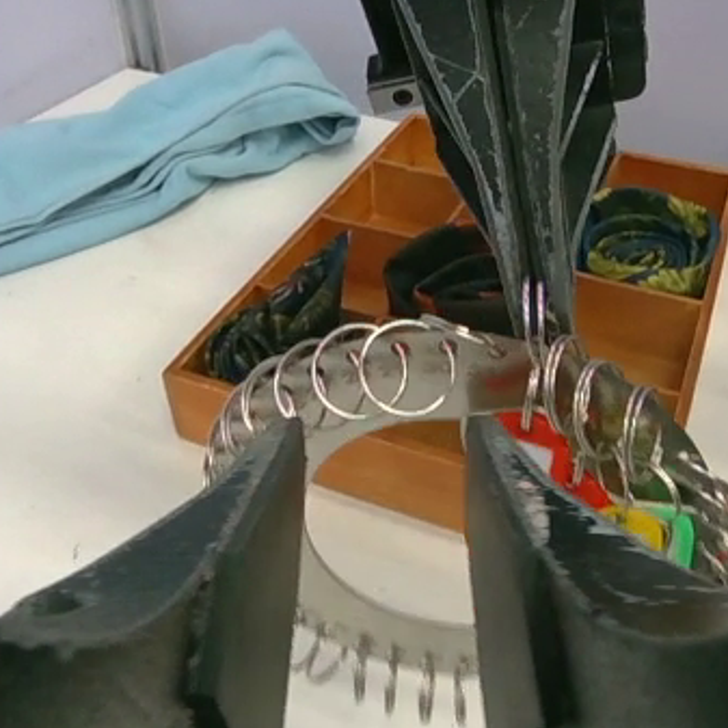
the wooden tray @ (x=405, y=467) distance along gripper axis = 12.6 centimeters
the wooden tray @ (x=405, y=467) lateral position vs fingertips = right 0.8 centimeters
